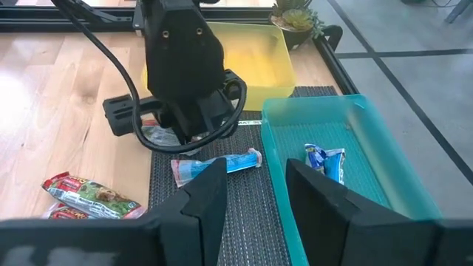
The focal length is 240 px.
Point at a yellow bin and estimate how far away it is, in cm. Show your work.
Pixel: (255, 50)
Edges: (229, 68), (285, 47)
Span in the image = sqrt((285 - 229)^2 + (68 - 47)^2) = 60 px
True span ≈ 12.3 cm
Depth = focal length * true span / span in the image = 240 * 12.3 / 60 = 49.2 cm
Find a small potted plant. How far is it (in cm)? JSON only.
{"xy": [293, 17], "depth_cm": 51.8}
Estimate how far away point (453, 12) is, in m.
2.73
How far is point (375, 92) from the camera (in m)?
1.81
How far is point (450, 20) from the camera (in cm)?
267.0
